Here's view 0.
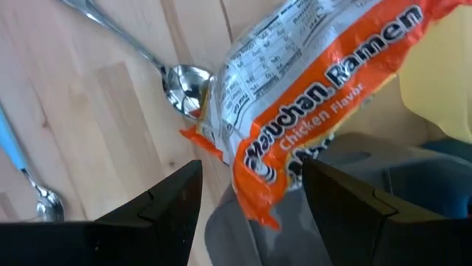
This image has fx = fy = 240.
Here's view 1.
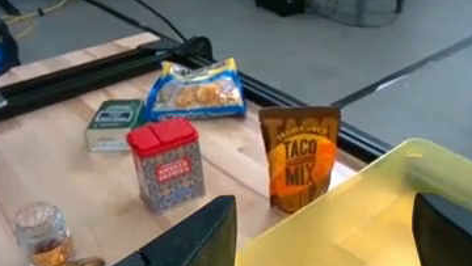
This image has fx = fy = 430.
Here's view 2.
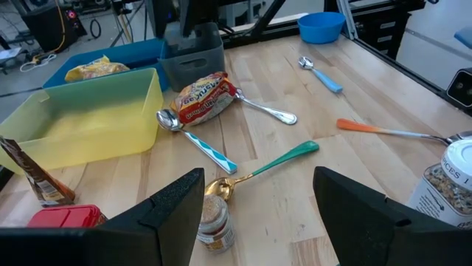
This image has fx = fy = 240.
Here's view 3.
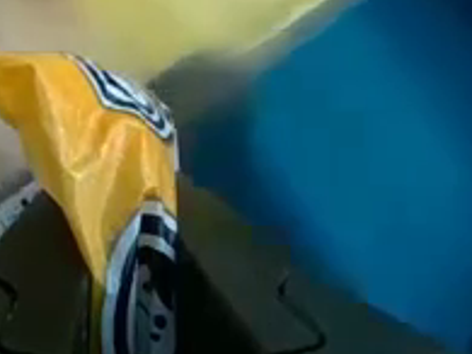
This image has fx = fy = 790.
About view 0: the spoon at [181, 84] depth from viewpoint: 0.190 m
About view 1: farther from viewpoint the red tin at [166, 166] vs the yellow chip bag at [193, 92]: The yellow chip bag
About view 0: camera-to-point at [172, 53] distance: 0.190 m
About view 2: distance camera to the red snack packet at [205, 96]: 0.397 m
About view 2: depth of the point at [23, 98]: 2.726 m
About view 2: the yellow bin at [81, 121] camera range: 0.497 m
